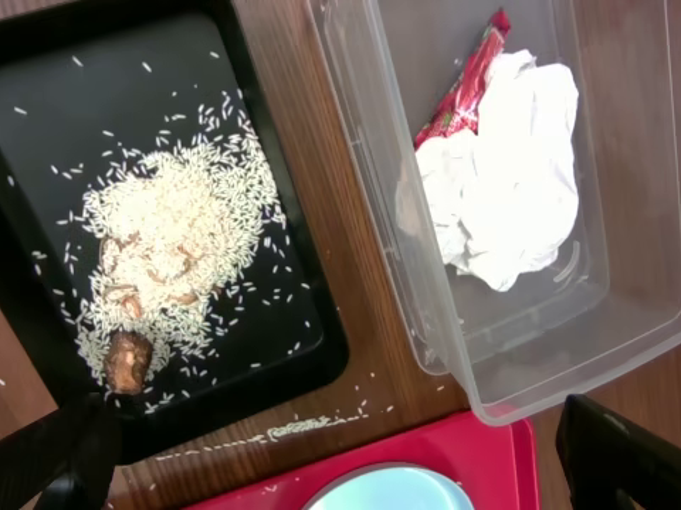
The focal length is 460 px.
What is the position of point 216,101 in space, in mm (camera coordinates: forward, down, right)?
(300, -100, -81)

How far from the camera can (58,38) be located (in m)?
0.264

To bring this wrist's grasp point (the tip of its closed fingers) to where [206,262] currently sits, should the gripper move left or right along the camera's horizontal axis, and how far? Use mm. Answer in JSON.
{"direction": "left", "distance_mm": 92}

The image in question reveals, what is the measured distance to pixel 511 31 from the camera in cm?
33.4

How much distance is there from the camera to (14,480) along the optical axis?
0.219 ft

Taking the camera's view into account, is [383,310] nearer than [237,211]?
No

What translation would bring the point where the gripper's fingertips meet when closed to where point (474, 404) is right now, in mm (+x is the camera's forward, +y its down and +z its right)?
(193, 60, 85)

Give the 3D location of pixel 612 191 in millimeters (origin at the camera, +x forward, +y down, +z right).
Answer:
(367, -50, 217)

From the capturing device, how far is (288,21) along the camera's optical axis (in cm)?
30.0

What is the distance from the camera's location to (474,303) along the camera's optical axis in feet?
1.250

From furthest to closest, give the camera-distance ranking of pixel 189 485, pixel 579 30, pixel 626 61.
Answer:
pixel 189 485
pixel 579 30
pixel 626 61

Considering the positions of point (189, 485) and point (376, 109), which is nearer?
point (376, 109)

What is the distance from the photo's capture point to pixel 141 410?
33.8cm

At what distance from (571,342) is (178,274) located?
300 millimetres

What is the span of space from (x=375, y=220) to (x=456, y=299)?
96 millimetres

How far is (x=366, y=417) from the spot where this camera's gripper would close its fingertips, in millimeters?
312

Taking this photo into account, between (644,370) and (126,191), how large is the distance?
1.624 ft

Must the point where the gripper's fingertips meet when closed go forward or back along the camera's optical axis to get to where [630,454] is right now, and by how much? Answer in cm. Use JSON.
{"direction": "back", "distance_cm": 2.3}

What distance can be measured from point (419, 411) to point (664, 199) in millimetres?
248

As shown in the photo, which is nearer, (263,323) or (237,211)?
(237,211)

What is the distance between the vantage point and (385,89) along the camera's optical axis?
9.47 inches

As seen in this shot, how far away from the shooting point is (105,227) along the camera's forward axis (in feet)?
0.986

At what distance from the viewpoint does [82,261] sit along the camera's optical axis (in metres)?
0.304

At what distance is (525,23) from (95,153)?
12.31 inches

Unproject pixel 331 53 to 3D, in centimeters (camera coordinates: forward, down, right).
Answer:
(30.9, -13.6, -0.6)

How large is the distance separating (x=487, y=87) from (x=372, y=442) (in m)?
0.298

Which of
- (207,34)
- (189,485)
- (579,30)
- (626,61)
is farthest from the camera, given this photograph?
(189,485)
